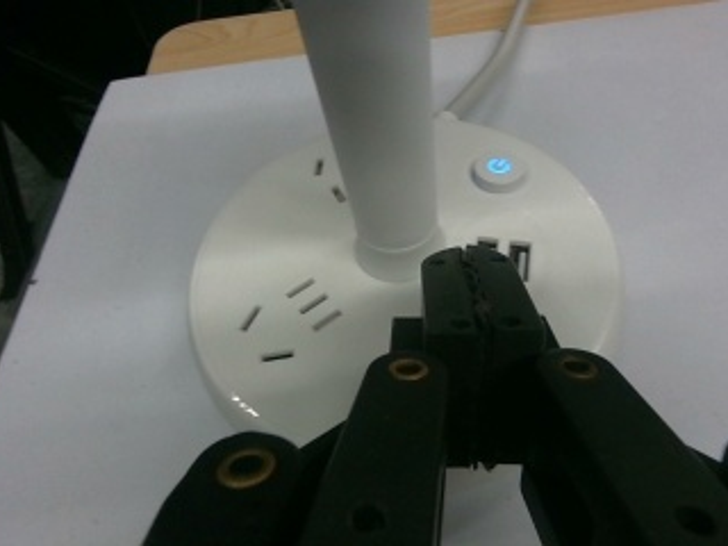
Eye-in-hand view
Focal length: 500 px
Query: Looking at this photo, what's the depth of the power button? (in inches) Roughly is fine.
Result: Looks like 6 inches.
